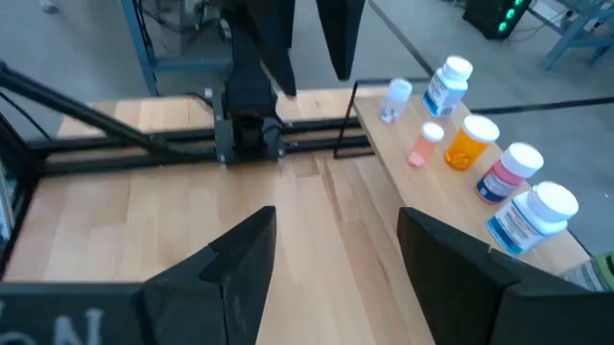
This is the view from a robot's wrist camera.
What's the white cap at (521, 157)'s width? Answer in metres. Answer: 0.039 m
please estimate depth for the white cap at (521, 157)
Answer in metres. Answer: 0.348 m
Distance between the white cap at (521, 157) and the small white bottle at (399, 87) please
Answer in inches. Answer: 7.1 in
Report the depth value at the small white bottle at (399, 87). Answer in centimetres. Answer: 44.6 cm
